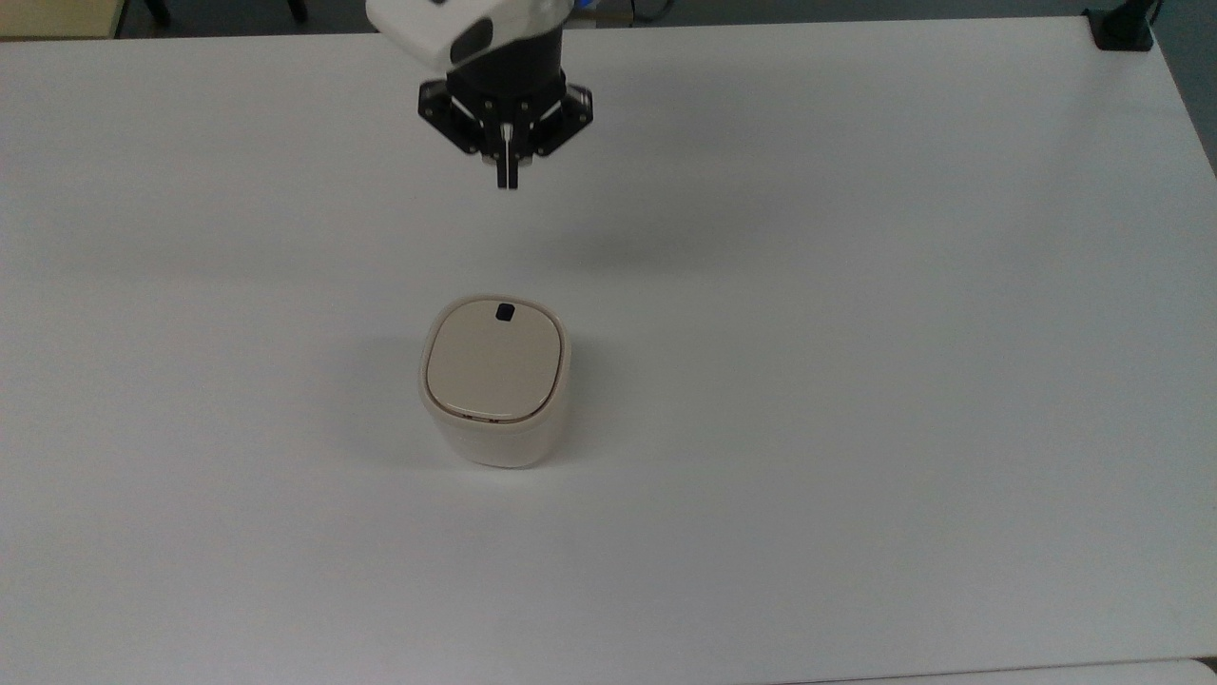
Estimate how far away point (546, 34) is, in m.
0.538
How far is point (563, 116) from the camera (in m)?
0.620
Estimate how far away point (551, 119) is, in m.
0.641
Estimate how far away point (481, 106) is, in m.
0.597
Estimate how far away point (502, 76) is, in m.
0.552
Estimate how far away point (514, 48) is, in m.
0.533
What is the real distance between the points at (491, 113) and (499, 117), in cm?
1.6
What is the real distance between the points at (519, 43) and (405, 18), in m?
0.078
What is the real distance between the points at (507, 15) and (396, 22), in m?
0.063
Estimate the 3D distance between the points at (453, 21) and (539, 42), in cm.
7.6
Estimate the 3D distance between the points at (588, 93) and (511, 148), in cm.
7.2
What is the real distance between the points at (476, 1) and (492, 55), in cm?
6.1
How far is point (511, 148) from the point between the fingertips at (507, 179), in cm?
5.1
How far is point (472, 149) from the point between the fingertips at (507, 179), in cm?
5.6
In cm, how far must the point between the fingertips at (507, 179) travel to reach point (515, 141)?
5.9
